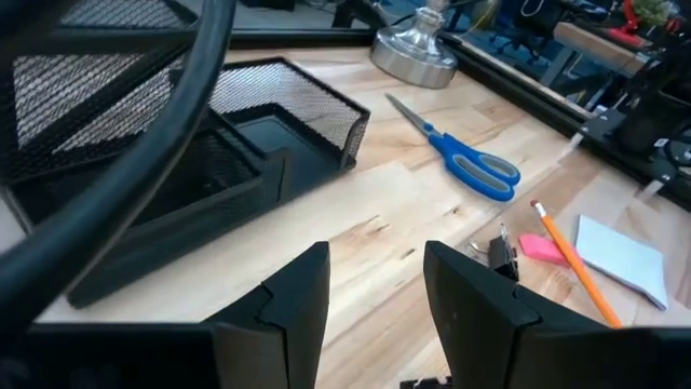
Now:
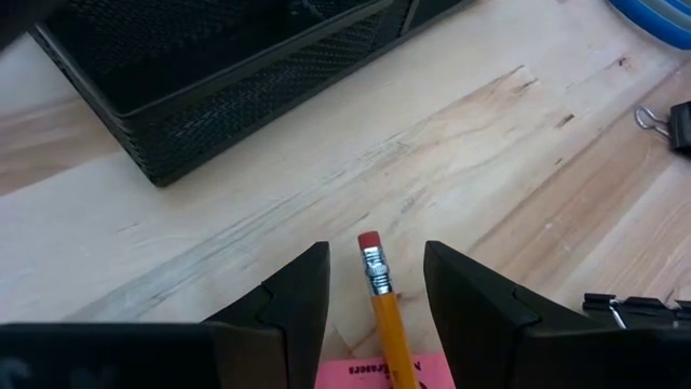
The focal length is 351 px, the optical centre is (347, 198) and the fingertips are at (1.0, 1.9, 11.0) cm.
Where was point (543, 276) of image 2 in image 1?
[377, 371]
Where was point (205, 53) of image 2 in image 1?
[134, 212]
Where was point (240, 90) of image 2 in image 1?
[160, 235]
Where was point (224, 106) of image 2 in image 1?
[146, 246]
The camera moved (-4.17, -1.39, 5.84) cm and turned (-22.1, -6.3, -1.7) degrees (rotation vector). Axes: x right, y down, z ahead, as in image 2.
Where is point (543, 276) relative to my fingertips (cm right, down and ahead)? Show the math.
Same point in image 1: (377, 371)
Lens distortion: small
Without the rotation = (377, 371) rotated by (22.1, 6.3, 1.7) degrees = (409, 226)
Parallax in x = 409 - 543 = -134 px
Pixels from centre = 409 - 347 = 62 px
Depth = (focal length * move right - pixels from centre * move ahead) / parallax = (351 * (-4.17) - 62 * 5.84) / (-134) = (-1463.67 - 362.08) / (-134) = -1825.75 / (-134) = 13.6 cm
Right of the camera = (x - centre x) * depth / focal length = (543 - 347) * 13.6 / 351 = 7.6 cm
Down from the camera = (y - centre y) * depth / focal length = (276 - 198) * 13.6 / 351 = 3.0 cm
From the fingertips = (right, down, depth) - fingertips = (7.6, 3.0, 13.6) - (1.0, 1.9, 11.0) = (6.6, 1.1, 2.6) cm
Between the fingers? no
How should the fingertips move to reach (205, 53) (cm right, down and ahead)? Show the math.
Same point in image 1: (134, 212)
Lens distortion: small
Without the rotation = (134, 212) rotated by (22.1, 6.3, 1.7) degrees = (174, 69)
Parallax in x = 174 - 205 = -31 px
Pixels from centre = 174 - 347 = -173 px
Depth = (focal length * move right - pixels from centre * move ahead) / parallax = (351 * (-4.17) - (-173) * 5.84) / (-31) = (-1463.67 - (-1010.32)) / (-31) = -453.35 / (-31) = 14.6 cm
Right of the camera = (x - centre x) * depth / focal length = (205 - 347) * 14.6 / 351 = -5.9 cm
Down from the camera = (y - centre y) * depth / focal length = (53 - 198) * 14.6 / 351 = -6.0 cm
From the fingertips = (right, down, depth) - fingertips = (-5.9, -6.0, 14.6) - (1.0, 1.9, 11.0) = (-6.9, -7.9, 3.6) cm
Between the fingers? no
